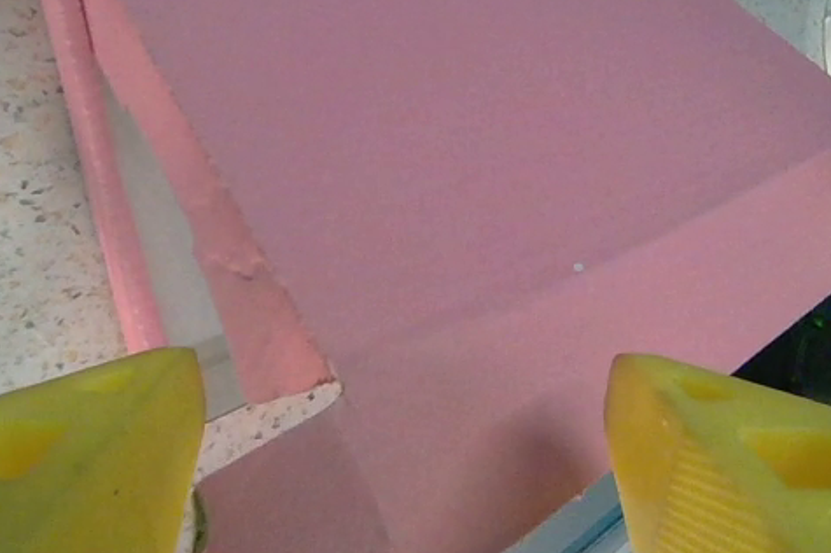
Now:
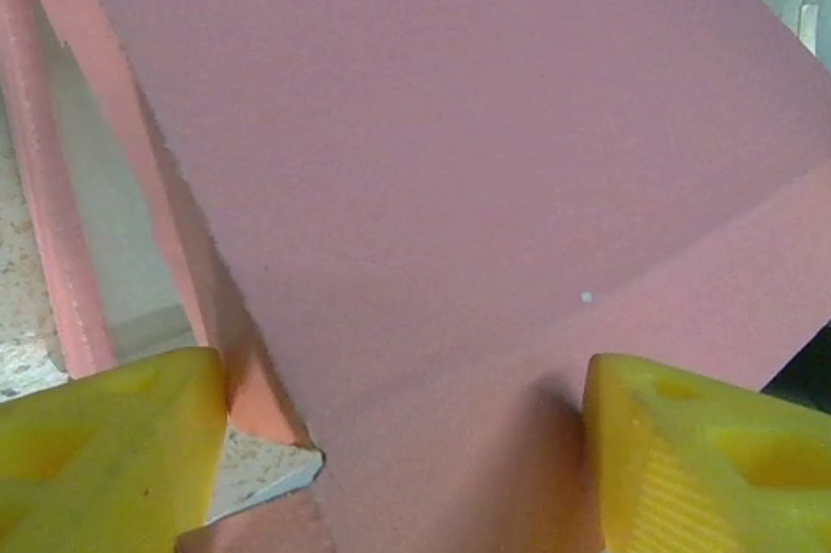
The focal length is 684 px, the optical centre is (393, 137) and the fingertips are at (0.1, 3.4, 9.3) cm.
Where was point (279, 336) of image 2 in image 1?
[304, 296]
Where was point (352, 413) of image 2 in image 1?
[369, 353]
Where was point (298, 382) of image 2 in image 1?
[320, 330]
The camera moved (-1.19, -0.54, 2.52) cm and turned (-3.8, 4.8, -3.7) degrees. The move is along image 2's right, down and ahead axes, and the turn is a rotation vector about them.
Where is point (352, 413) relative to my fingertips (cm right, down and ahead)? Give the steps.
In image 1: (369, 353)
Lens distortion: small
Corrected for the turn = (369, 353) rotated by (3.8, -4.8, 3.7) degrees = (300, 302)
Shift in y = 302 - 413 = -111 px
Pixels from centre = 302 - 137 = 165 px
Depth = (focal length * move down - pixels from centre * move ahead) / shift = (684 * (-0.54) - 165 * 2.52) / (-111) = (-369.36 - 415.8) / (-111) = -785.16 / (-111) = 7.1 cm
Right of the camera = (x - centre x) * depth / focal length = (352 - 393) * 7.1 / 684 = -0.4 cm
Down from the camera = (y - centre y) * depth / focal length = (413 - 137) * 7.1 / 684 = 2.9 cm
From the fingertips = (right, down, depth) - fingertips = (-0.4, 2.9, 7.1) - (0.1, 3.4, 9.3) = (-0.5, -0.5, -2.2) cm
Is that point where the fingertips would close? maybe
